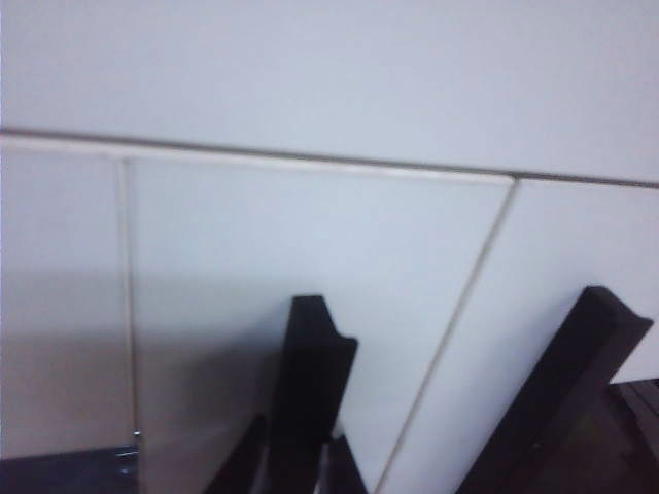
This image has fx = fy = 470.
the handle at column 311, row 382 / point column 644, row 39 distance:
90 mm
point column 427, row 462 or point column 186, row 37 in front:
point column 186, row 37
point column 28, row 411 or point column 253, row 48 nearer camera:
point column 253, row 48
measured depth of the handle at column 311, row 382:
87 mm
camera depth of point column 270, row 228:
87 mm
